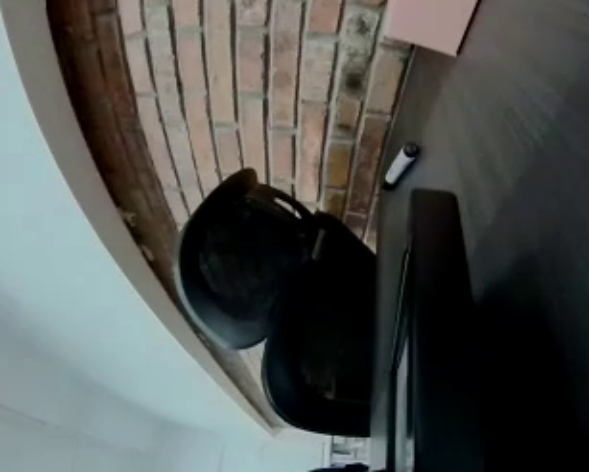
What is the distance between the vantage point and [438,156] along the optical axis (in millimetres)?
212

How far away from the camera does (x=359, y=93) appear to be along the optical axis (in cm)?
51.5

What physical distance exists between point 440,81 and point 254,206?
282 mm

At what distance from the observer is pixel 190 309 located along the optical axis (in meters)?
0.37

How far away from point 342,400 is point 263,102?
0.53 meters

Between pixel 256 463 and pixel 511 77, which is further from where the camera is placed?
pixel 256 463

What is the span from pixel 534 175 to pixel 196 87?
24.39 inches

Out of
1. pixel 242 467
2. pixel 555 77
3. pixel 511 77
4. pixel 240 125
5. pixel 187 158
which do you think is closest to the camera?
pixel 555 77

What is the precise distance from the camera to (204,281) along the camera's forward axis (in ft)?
1.25

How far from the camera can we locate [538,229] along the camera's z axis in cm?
7.4

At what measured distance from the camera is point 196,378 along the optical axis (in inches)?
56.26

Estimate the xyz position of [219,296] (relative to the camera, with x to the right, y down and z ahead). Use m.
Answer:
(-0.098, 0.073, 0.383)

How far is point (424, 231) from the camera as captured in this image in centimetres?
8.8

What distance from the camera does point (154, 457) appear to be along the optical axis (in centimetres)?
263.8

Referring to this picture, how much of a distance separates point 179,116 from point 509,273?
67.5 centimetres

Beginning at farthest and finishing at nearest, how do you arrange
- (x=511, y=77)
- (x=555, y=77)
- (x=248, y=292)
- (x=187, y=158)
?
(x=187, y=158), (x=248, y=292), (x=511, y=77), (x=555, y=77)

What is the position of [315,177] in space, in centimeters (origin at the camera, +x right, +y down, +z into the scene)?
(4.2, -12.7, 65.9)

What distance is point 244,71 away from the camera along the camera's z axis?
21.25 inches

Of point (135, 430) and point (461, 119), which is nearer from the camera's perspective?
point (461, 119)

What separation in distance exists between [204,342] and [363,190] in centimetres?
107.6

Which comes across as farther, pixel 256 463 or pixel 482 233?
pixel 256 463

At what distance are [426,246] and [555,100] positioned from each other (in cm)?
7.1

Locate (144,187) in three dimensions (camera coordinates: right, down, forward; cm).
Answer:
(-38.0, -13.5, 77.9)
